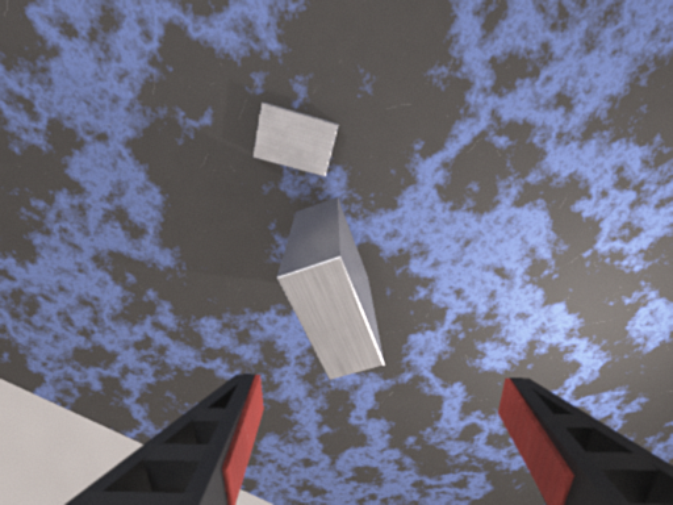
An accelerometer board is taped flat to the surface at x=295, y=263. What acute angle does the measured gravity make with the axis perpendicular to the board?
About 90°.
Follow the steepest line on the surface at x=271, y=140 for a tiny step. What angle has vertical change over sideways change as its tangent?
About 0°.
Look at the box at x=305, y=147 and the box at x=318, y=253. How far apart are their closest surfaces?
About 0.034 m.
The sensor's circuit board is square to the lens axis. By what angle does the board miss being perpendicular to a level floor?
About 64°.
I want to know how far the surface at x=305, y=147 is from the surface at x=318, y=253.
About 0.150 m.
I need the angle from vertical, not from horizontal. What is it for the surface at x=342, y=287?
About 89°.
